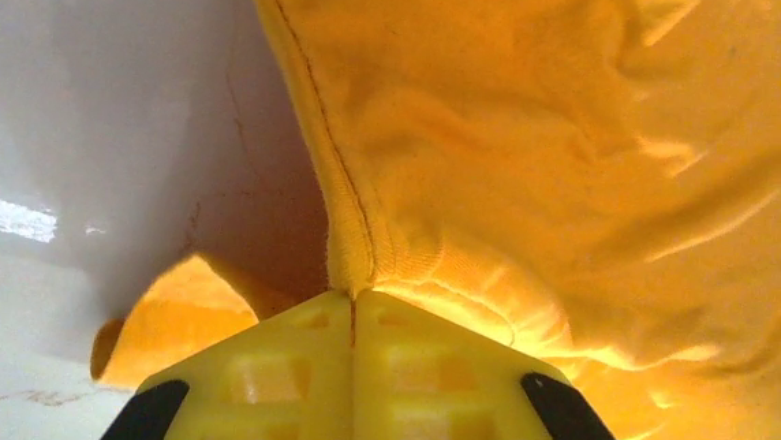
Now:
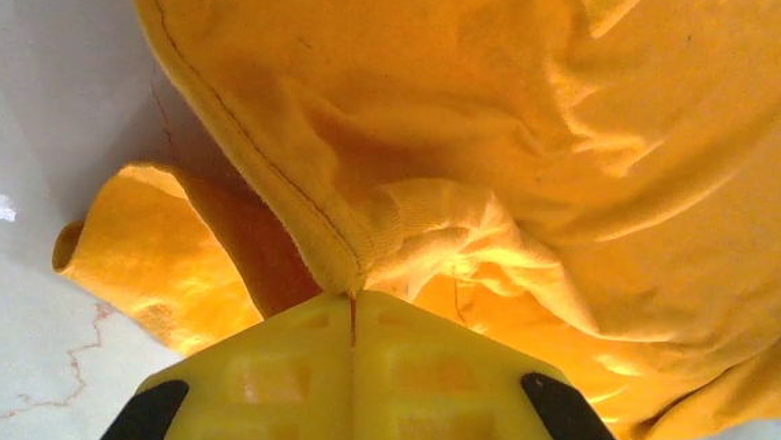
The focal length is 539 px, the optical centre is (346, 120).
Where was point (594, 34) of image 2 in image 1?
[646, 42]
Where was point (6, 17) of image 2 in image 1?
[102, 10]
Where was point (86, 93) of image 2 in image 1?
[168, 84]
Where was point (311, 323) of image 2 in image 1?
on the gripper
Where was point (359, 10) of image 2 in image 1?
[419, 13]
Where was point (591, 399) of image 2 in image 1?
[634, 421]
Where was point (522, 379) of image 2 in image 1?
on the gripper
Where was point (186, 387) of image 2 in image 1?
on the gripper
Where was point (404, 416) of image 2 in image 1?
on the gripper
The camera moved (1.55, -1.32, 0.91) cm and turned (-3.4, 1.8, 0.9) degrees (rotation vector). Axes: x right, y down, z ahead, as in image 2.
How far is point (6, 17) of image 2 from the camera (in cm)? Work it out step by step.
Match in image 1: (102, 10)
Lens distortion: small
With the camera's turn undone = (102, 10) rotated by (3.4, -1.8, -0.9) degrees = (76, -22)
Disparity in x = 76 − 6 = 70 px
Pixels from centre = 76 − 346 = -270 px
Depth = (focal length × move right − pixels from centre × move ahead) / disparity = (539 × 1.55 − (-270) × 0.91) / 70 = (835.45 − (-245.7)) / 70 = 1081.15 / 70 = 15.4 cm
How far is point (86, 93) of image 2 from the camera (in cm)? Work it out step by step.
Match in image 1: (168, 84)
Lens distortion: small
With the camera's turn undone = (168, 84) rotated by (3.4, -1.8, -0.9) degrees = (147, 54)
Disparity in x = 147 − 86 = 61 px
Pixels from centre = 147 − 346 = -199 px
Depth = (focal length × move right − pixels from centre × move ahead) / disparity = (539 × 1.55 − (-199) × 0.91) / 61 = (835.45 − (-181.09)) / 61 = 1016.54 / 61 = 16.7 cm
